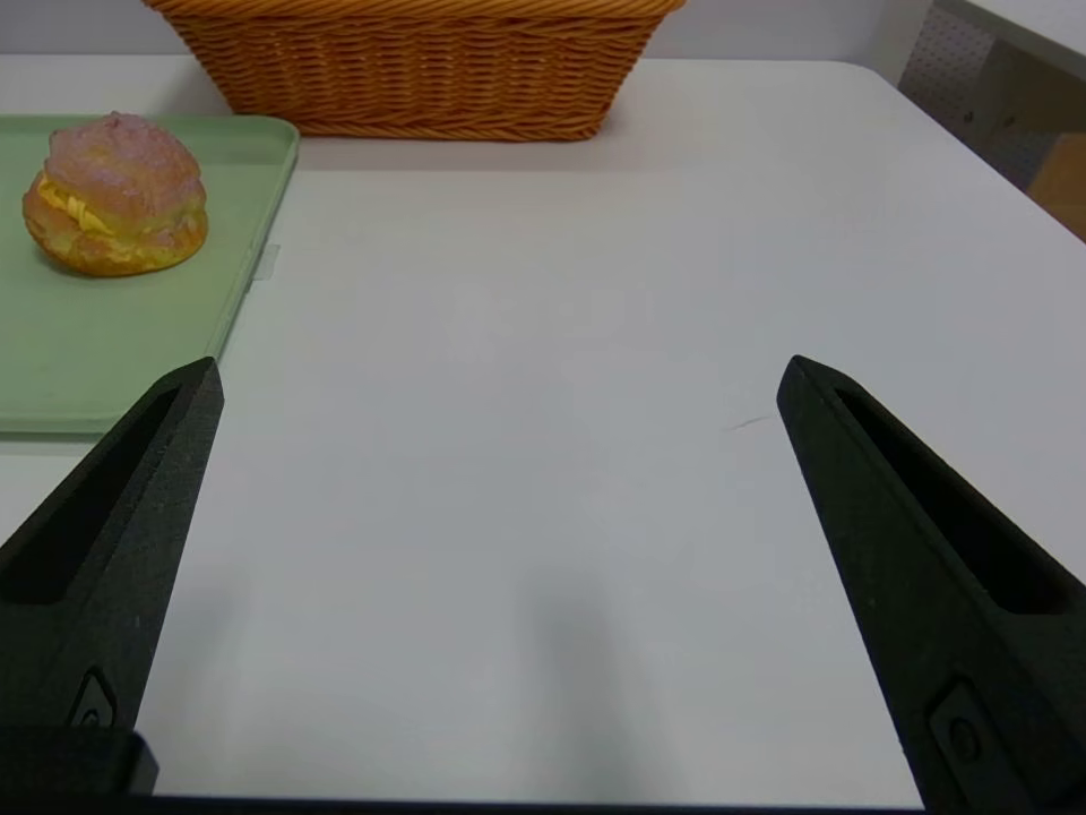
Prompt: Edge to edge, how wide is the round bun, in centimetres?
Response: The breadth of the round bun is about 7.9cm.

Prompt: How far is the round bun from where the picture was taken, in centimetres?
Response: The distance between the lens and the round bun is 31.5cm.

